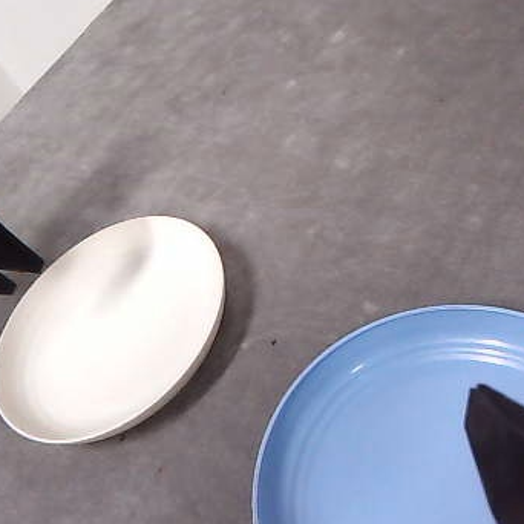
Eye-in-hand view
> Determine the lateral and vertical displacement of the end effector required to align it with the blue plate at (373, 520) in the gripper frame. Answer in a sentence.
The horizontal and vertical correction to target the blue plate at (373, 520) is 8.2 centimeters right and 19.0 centimeters down.
> Do I correct left or right to get aligned with the white plate at (106, 336)? Answer in a sentence.
To grasp the white plate at (106, 336), the jaws have to slide left.
> tcp to the blue plate at (373, 520) along the approach axis, how far
Answer in a sentence.
Depth-wise, along the approach, the blue plate at (373, 520) lies in front of the fingers by 17.6 centimeters.
